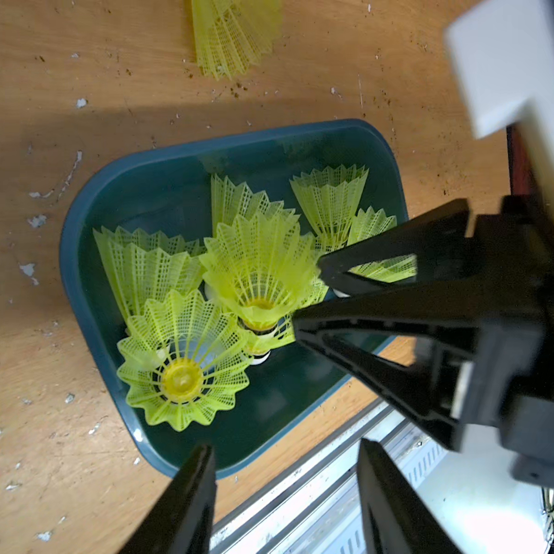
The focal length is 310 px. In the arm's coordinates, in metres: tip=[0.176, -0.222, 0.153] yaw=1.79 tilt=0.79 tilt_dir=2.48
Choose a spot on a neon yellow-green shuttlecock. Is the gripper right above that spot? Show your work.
Neon yellow-green shuttlecock: pixel (183, 347)
Where the gripper would land: (171, 377)
Gap right in the picture ≈ 0.007 m
Gap up in the picture ≈ 0.015 m
Picture right, in the arm's axes = (cos(yaw), sin(yaw)) = (cos(1.79), sin(1.79)) = (-0.217, 0.976)
Picture up, in the arm's axes = (-sin(yaw), cos(yaw)) = (-0.976, -0.217)
Move = gap right × picture right + gap up × picture up = 0.007 × (-0.217, 0.976) + 0.015 × (-0.976, -0.217) = (-0.016, 0.004) m
Goal = tip + move = (0.176, -0.222) + (-0.016, 0.004) = (0.160, -0.218) m
Length of the move = √((-0.016)² + 0.004²) = 0.016 m
Lined up (within 0.02 m)? 0.016 < 0.02, so yes
